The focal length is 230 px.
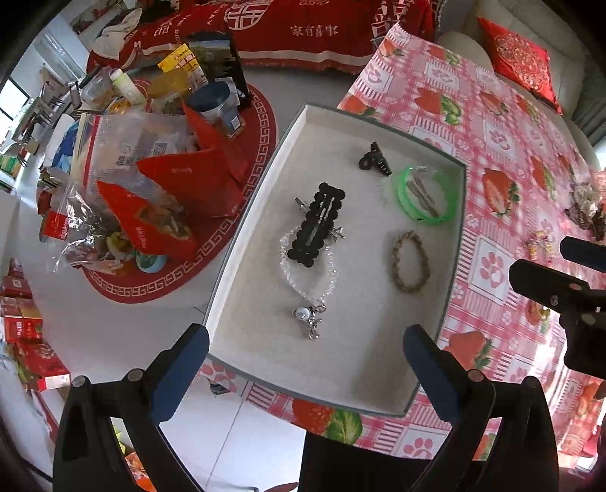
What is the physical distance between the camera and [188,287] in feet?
1.54

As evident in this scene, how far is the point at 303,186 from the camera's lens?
0.24 metres

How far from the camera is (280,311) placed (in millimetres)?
223

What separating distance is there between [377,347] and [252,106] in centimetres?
64.9

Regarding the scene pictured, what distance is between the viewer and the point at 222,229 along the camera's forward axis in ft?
1.55

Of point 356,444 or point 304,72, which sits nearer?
point 356,444

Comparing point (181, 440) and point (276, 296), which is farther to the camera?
point (181, 440)

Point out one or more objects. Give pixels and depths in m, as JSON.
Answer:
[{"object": "round red mat", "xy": [261, 125], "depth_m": 0.524}]

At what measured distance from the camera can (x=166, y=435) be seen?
0.71 metres

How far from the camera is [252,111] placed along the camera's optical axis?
0.54m

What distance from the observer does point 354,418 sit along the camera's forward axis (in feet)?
0.68

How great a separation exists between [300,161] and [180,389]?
0.802 feet

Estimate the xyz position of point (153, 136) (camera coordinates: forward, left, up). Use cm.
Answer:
(39.3, 34.4, 27.5)

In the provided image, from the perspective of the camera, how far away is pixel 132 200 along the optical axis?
0.32 metres

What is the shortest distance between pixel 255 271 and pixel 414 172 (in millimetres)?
215

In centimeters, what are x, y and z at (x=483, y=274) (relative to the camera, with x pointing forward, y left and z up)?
(22.7, -21.9, -2.0)

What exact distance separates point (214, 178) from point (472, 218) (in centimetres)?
38.3

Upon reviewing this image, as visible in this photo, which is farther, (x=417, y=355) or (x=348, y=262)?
(x=348, y=262)
